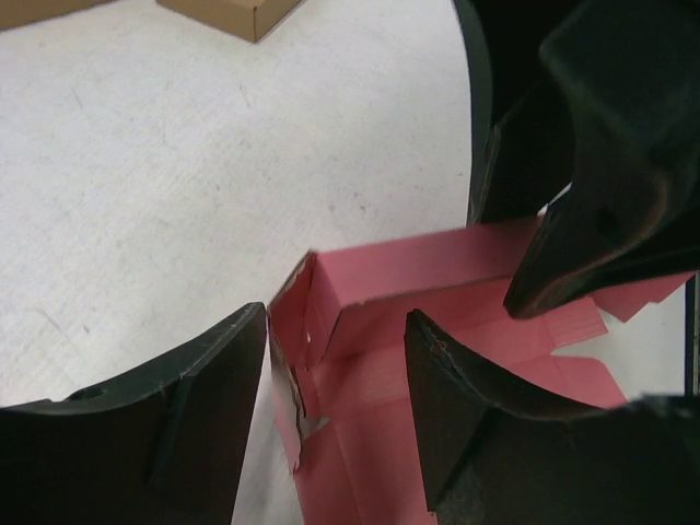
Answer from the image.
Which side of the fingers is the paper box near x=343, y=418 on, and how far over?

Right by 4 mm.

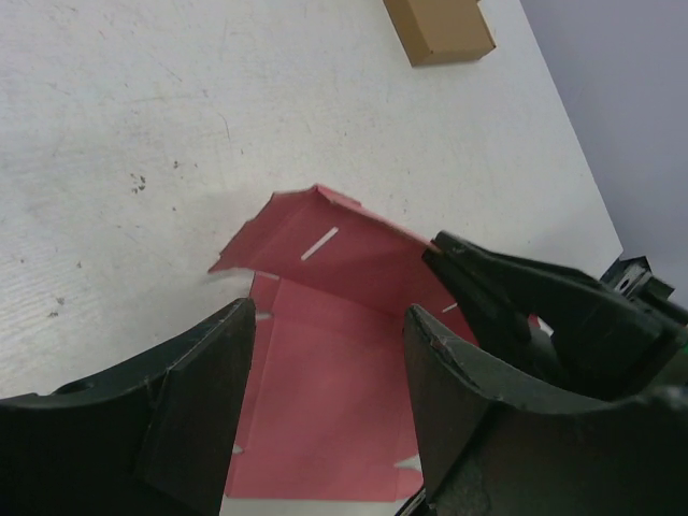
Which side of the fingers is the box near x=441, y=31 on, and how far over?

Right by 99 mm.

